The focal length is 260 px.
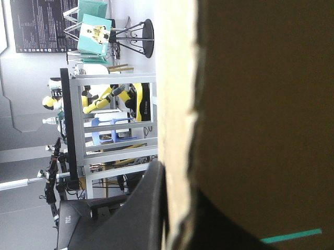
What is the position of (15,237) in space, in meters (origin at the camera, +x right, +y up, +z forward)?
(-1.864, -1.566, 3.247)

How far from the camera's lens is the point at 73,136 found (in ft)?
5.622

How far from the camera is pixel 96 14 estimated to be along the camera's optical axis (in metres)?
3.409

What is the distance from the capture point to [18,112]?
4.927 meters

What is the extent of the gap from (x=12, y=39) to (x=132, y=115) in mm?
2942

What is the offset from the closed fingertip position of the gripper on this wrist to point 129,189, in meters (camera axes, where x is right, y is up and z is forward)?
(-0.291, -0.605, 2.006)

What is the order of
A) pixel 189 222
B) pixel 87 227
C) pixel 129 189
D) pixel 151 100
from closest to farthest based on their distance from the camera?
pixel 189 222, pixel 87 227, pixel 129 189, pixel 151 100

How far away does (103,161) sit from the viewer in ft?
6.201

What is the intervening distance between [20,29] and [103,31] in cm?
250.4

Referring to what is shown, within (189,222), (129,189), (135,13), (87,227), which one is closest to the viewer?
(189,222)

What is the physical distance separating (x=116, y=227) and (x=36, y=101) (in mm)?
5506

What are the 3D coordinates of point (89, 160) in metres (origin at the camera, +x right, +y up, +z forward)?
(-0.532, -0.346, 1.840)

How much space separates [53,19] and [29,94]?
1.513m

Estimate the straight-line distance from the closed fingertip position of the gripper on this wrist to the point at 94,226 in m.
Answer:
1.391

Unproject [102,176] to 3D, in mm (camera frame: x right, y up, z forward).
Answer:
(-462, -474, 1906)

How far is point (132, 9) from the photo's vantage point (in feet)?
13.296

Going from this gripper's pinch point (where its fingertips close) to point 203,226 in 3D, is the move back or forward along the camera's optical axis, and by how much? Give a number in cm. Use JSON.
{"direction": "back", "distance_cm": 5.2}

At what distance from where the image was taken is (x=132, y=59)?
14.165ft

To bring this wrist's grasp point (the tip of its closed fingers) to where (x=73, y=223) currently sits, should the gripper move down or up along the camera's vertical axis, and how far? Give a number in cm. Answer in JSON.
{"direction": "down", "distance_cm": 55.3}

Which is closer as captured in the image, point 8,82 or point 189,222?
point 189,222

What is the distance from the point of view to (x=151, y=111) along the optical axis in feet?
10.228

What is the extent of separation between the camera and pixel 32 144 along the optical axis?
198.28 inches

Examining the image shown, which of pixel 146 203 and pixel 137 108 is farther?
pixel 137 108

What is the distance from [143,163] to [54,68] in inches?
146.09

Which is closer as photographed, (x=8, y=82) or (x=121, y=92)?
(x=121, y=92)

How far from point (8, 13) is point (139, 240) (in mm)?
5767

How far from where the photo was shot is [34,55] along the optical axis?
16.131 ft
